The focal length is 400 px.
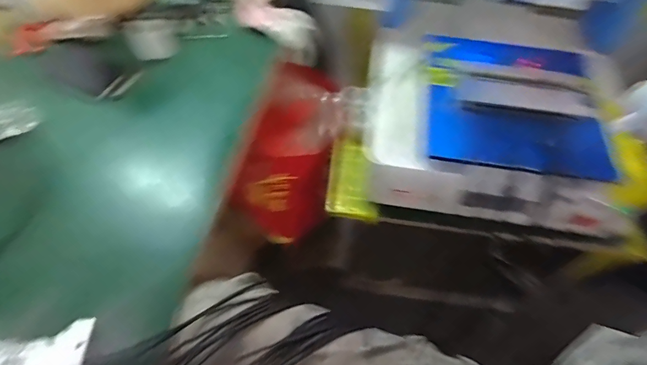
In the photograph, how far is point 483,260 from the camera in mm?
1102

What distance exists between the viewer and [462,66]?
693mm

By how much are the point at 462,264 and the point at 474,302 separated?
0.122 metres

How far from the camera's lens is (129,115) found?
0.636m

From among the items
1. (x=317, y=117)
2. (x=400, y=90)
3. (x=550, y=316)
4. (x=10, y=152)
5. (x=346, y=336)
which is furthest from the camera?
(x=550, y=316)

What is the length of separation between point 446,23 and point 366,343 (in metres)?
0.756

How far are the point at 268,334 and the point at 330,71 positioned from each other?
0.685 m

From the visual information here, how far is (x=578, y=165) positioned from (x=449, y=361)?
0.352 m

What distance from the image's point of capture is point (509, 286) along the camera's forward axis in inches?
43.62

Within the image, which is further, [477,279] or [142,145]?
[477,279]

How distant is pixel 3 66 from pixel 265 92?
377mm

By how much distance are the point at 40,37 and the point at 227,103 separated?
1.072 feet

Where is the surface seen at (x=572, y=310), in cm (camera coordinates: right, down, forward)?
(67.9, 34.9, 107.5)

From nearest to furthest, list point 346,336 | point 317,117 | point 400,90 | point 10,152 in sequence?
point 346,336 → point 10,152 → point 400,90 → point 317,117

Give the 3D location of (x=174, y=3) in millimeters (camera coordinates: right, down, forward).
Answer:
(-283, -341, 758)

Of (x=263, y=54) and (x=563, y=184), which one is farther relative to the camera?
(x=263, y=54)

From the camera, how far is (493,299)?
3.711ft

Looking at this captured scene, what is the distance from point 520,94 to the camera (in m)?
0.650

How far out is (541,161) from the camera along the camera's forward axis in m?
0.599

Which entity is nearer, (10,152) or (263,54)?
(10,152)

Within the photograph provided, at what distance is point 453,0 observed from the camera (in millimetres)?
860

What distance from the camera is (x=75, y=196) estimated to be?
607 mm

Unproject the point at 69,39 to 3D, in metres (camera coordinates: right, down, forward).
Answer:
(-0.426, -0.238, 0.667)
